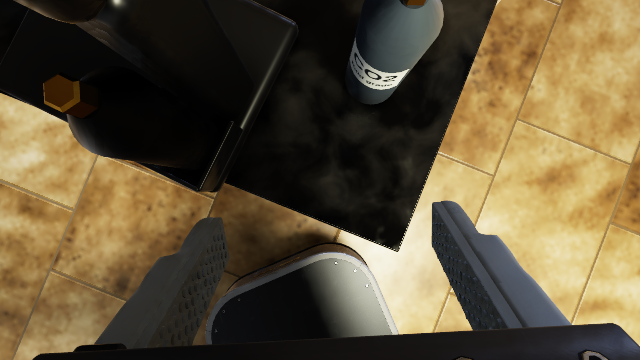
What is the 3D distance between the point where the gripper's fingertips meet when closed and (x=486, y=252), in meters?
0.065

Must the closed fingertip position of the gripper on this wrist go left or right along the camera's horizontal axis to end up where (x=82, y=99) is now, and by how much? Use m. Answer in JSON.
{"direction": "left", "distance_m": 0.120}

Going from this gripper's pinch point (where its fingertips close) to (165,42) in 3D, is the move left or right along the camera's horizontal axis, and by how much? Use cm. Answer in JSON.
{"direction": "left", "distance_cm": 8.0}

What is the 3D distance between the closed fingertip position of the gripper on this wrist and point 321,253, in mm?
884

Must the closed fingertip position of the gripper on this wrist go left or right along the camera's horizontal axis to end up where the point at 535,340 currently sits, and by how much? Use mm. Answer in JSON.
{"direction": "right", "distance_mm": 35}

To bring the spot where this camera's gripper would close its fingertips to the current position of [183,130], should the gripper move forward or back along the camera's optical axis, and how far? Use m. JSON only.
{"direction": "forward", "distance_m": 0.121}

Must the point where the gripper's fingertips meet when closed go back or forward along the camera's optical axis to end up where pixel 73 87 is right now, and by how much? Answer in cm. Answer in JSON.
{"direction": "forward", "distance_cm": 2.6}

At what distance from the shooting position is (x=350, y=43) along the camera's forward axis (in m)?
0.427

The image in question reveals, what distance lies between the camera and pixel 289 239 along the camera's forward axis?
1.275 m

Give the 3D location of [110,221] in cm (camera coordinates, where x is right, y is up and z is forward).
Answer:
(-68.0, -13.5, 127.0)

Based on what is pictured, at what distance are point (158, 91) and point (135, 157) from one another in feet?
0.147

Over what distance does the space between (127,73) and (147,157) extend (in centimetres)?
5.7

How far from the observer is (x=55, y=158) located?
1.273 m

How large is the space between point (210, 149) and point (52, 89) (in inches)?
6.98

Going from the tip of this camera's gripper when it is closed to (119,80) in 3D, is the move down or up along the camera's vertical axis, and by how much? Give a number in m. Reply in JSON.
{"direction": "up", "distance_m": 0.078}

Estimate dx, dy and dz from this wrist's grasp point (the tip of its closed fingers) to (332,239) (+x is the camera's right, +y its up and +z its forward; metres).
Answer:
(0.038, -0.173, 1.114)

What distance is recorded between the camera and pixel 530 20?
1.300 metres

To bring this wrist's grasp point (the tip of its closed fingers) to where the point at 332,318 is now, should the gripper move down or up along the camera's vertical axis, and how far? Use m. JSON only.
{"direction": "down", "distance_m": 0.341}

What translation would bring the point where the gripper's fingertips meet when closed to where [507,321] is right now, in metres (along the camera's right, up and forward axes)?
(0.041, -0.012, -0.071)

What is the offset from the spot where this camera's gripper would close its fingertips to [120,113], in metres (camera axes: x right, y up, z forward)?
(-0.114, 0.058, 0.055)
